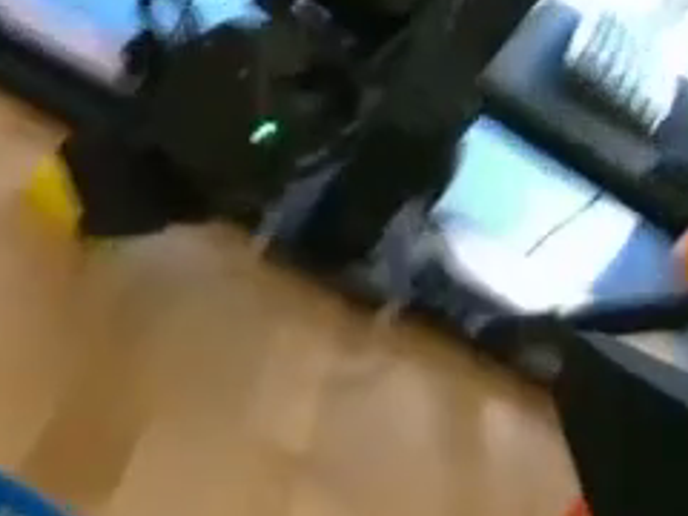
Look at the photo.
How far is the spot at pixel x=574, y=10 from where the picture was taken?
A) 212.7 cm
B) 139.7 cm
B
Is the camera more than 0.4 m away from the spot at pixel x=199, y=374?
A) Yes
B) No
A
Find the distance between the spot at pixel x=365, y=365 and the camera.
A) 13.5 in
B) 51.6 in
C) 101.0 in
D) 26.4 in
D
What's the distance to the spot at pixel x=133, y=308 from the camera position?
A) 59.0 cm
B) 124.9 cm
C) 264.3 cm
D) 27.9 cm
A
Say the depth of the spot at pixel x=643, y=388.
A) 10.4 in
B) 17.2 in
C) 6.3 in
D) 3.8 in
D
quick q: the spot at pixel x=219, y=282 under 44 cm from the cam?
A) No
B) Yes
A
